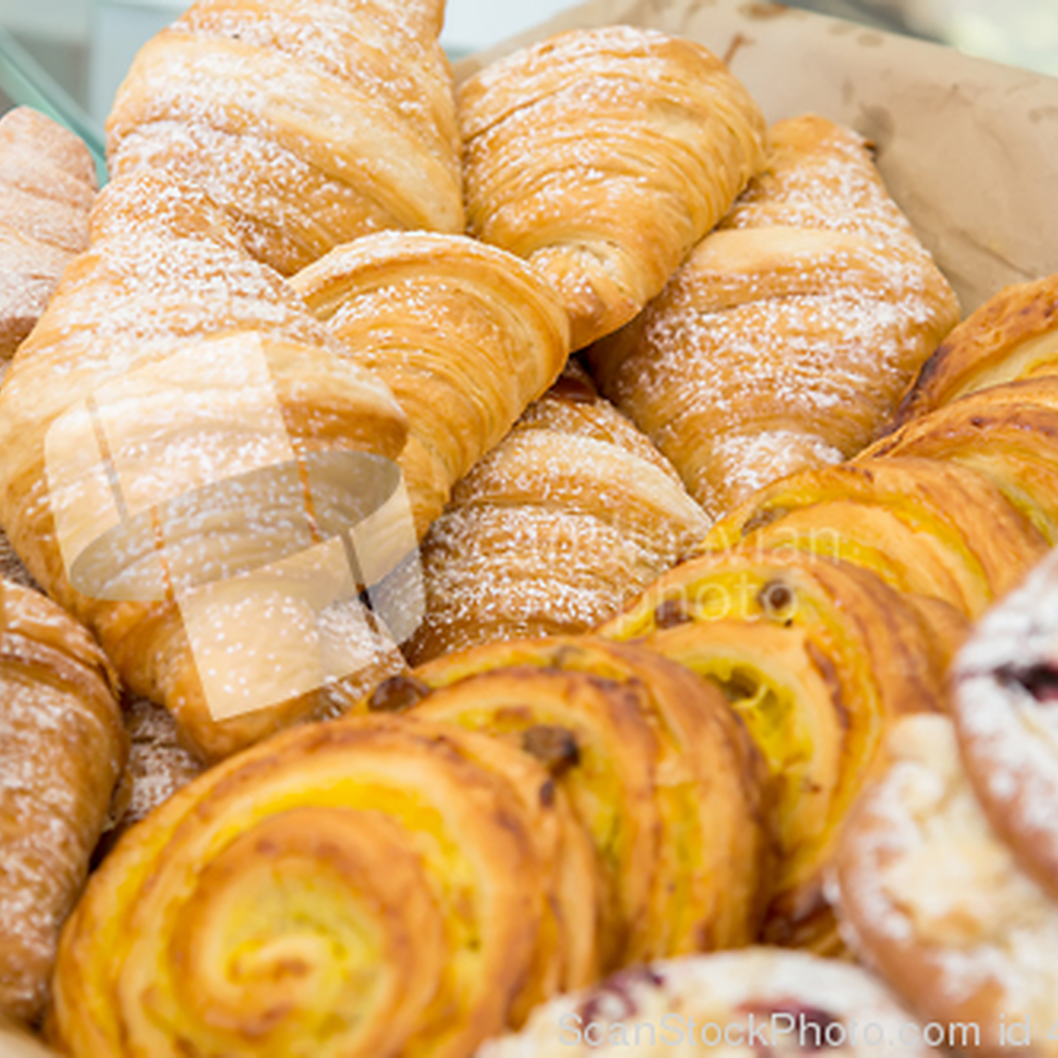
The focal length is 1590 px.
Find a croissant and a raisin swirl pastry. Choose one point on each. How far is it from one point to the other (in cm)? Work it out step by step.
Croissant: at (201, 478), depth ≈ 36.0 cm
Raisin swirl pastry: at (335, 900), depth ≈ 28.3 cm
Gap in the image plane ≈ 8.5 cm
Depth gap = 36.0 − 28.3 = 7.7 cm
Total distance = √(gap in the image plane² + depth gap²) = √(8.5² + 7.7²) = 11.5 cm
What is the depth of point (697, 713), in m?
0.291
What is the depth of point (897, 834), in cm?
24.8
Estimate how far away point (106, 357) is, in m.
0.377
